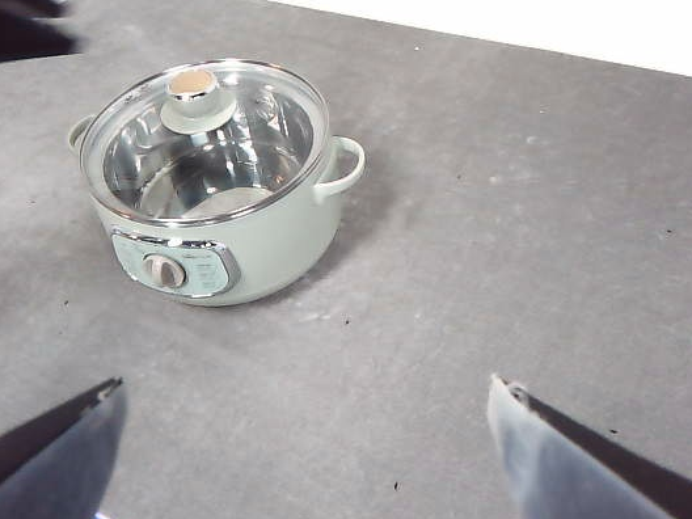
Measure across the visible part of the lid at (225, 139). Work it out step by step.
True size ≈ 23.2 cm
Edge pixels: (82, 161), (327, 125)
Apparent size = sqrt((327 - 82)^2 + (161 - 125)^2) = 248 px
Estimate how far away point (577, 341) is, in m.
0.54
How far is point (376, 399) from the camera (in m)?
0.52
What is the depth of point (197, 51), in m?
0.88
